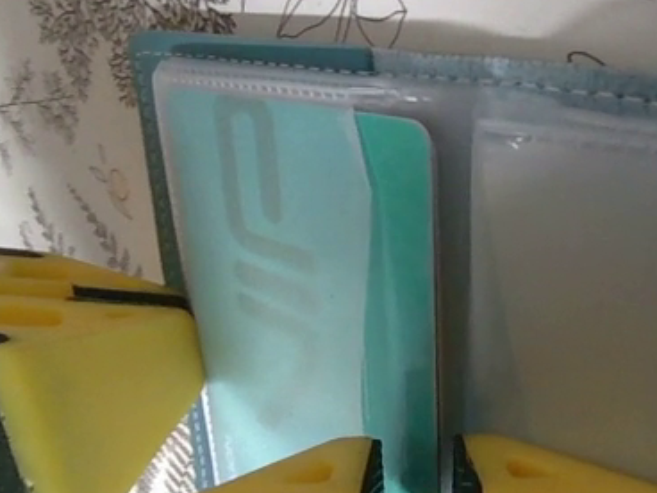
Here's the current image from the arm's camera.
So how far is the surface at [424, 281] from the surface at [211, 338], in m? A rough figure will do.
0.05

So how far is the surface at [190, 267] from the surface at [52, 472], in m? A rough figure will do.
0.04

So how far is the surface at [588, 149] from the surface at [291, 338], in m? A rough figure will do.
0.06

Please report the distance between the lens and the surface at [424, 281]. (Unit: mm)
86

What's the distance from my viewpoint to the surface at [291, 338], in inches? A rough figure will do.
4

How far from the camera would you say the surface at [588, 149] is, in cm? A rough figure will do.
7

